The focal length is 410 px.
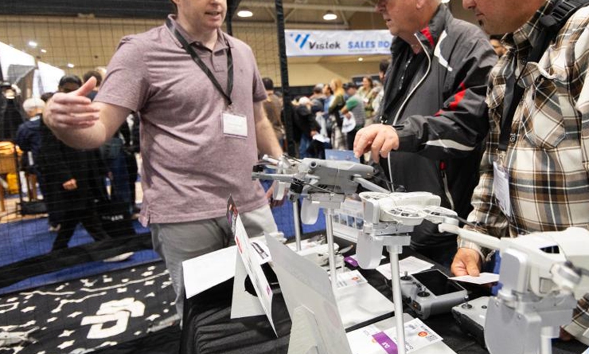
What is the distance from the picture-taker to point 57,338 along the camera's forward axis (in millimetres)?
2309

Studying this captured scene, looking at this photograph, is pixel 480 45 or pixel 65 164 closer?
pixel 480 45

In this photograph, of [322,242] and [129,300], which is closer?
[322,242]

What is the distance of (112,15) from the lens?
3157 mm

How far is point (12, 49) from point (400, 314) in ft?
11.6

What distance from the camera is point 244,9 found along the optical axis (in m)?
3.34

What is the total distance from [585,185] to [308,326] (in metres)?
0.55

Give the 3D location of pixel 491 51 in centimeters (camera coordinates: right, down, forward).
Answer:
(64, -41, 126)

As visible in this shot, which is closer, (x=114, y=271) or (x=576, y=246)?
(x=576, y=246)

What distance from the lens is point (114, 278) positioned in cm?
316

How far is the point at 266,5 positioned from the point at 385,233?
13.1 feet

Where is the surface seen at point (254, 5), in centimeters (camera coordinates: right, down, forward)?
(-40, -177, 422)

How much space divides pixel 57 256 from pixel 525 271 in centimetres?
339

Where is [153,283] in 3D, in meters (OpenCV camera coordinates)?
(-0.98, 0.75, 2.99)

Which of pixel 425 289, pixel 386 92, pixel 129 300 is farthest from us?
pixel 129 300

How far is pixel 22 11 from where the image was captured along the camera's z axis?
2.91 metres

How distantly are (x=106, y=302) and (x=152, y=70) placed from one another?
1953mm

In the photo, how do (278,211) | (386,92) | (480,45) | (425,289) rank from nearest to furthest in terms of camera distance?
1. (425,289)
2. (480,45)
3. (386,92)
4. (278,211)

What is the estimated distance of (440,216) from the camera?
52 centimetres

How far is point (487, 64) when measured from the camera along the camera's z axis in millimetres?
1223

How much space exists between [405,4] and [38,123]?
10.8ft

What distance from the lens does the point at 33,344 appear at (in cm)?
226

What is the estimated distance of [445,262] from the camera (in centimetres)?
137
